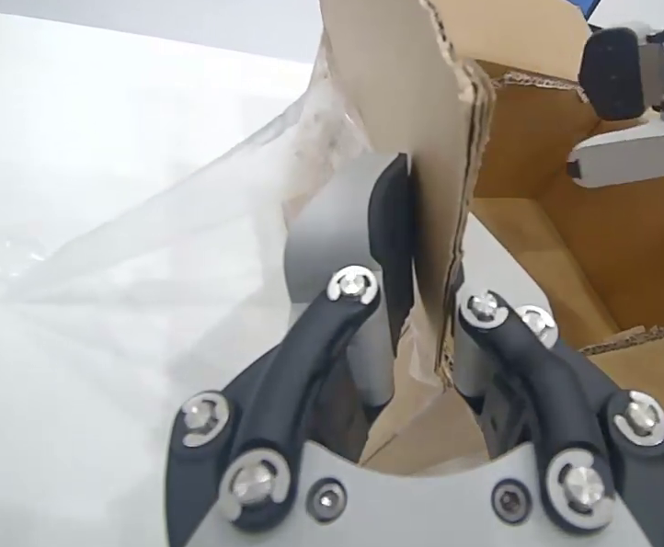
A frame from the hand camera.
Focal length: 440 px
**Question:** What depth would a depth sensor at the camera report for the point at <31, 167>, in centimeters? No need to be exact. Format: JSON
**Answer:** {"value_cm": 36}

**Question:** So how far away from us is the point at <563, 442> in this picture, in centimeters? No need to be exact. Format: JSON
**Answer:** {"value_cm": 6}

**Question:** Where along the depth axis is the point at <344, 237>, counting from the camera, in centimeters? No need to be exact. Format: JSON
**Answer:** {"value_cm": 10}

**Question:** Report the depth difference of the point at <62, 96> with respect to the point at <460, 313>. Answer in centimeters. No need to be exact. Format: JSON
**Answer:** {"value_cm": 32}

